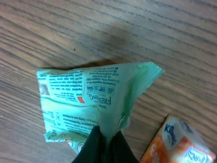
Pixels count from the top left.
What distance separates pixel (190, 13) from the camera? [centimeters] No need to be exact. 14
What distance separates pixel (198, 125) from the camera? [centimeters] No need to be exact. 16
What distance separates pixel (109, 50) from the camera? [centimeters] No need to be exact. 15
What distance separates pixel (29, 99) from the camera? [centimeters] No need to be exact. 17
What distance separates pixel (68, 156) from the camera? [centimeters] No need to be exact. 18
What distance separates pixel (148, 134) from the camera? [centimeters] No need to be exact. 17
